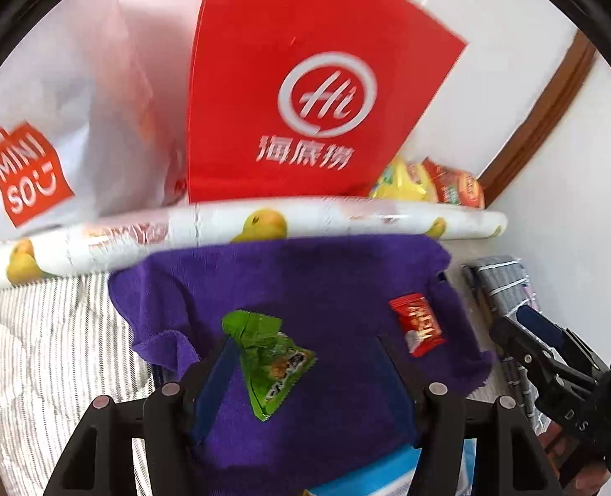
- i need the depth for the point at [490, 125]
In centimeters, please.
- About 41.6 cm from the camera.
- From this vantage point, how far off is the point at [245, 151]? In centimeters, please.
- Approximately 22.1 cm.
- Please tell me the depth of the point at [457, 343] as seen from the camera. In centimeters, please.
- It's roughly 25.5 cm from the lens.
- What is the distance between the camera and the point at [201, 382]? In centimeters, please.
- It's 7.3 cm away.
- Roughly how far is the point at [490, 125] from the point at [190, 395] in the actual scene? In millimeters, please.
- Somewhere around 664 mm.
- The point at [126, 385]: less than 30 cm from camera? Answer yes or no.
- Yes
